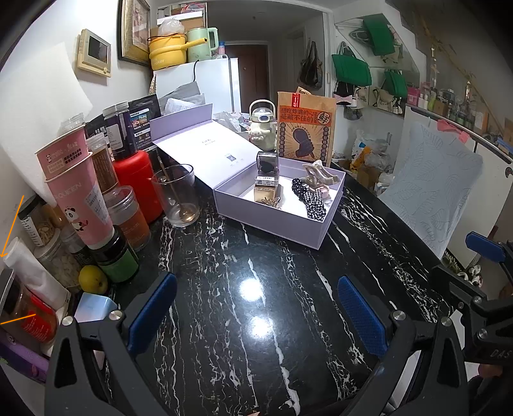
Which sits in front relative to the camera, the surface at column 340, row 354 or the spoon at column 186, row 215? Between the spoon at column 186, row 215 and the surface at column 340, row 354, the nearer to the camera turns out to be the surface at column 340, row 354.
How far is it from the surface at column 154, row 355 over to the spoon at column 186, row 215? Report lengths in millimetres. The spoon at column 186, row 215 lies at a distance from the surface at column 154, row 355 of about 266 mm.
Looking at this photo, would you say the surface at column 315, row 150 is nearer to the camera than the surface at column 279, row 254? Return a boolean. false
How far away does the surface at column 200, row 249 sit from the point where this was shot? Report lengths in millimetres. The depth of the surface at column 200, row 249 is 338 mm.
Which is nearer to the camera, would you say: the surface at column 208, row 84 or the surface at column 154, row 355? Comparing the surface at column 208, row 84 and the surface at column 154, row 355, the smaller distance from the camera belongs to the surface at column 154, row 355.
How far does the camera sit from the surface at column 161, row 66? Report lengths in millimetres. The surface at column 161, row 66 sits 780 mm from the camera.
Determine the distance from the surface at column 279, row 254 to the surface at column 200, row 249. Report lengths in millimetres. Measured in 3D, the distance from the surface at column 279, row 254 to the surface at column 200, row 249 is 139 mm.
